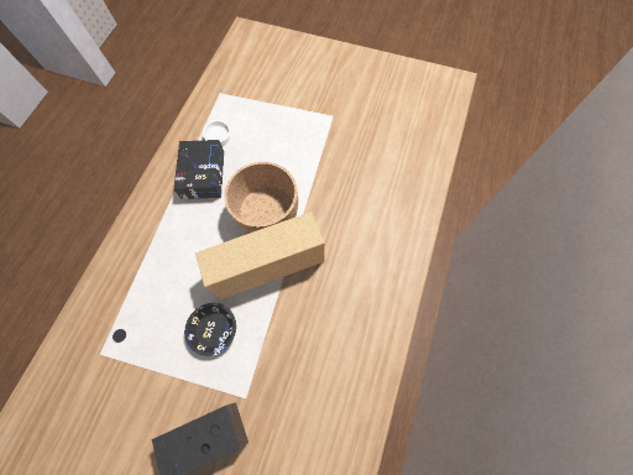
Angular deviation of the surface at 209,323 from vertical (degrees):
90
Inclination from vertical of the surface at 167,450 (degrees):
90
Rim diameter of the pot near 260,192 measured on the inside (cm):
10.8
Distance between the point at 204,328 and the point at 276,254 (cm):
17.4
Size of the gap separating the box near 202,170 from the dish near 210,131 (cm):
1.0
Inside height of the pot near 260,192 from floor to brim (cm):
6.7
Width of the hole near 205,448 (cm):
1.2
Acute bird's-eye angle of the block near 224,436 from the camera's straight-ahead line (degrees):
70
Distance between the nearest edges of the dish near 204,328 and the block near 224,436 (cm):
7.3
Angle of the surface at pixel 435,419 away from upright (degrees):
0
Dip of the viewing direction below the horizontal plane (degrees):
69
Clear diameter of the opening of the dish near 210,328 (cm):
7.0
